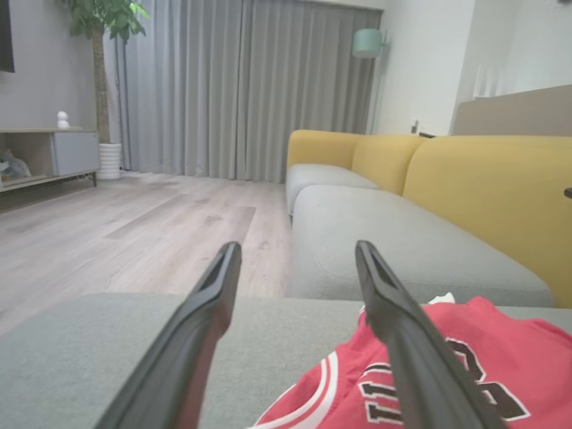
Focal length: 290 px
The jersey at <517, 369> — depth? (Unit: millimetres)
239 millimetres
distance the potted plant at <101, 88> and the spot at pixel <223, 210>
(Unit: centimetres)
174.2 centimetres
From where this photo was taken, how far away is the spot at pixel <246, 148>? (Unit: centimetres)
354.1 centimetres
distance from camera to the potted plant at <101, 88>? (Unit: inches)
106.9 inches
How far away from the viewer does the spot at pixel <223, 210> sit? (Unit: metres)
2.182 metres
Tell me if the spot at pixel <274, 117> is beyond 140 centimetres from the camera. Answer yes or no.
yes
